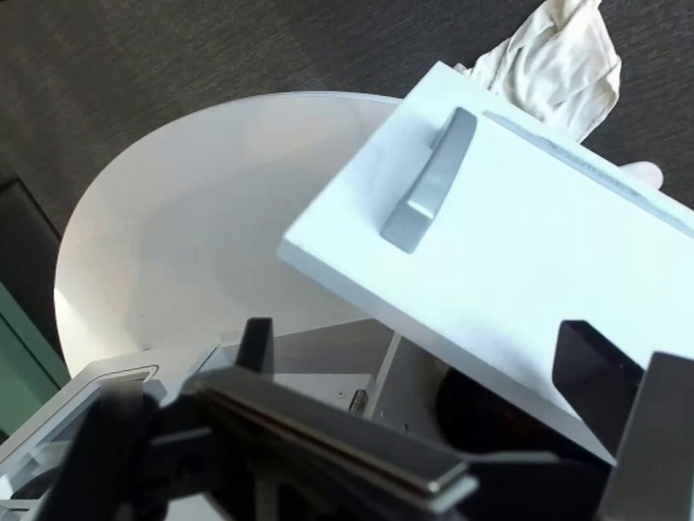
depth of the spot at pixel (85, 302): 80.7 cm
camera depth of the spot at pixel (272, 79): 134.2 cm
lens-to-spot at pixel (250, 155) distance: 58.3 cm
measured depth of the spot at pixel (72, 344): 87.5 cm
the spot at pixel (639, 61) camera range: 108.4 cm
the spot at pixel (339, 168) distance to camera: 55.8 cm
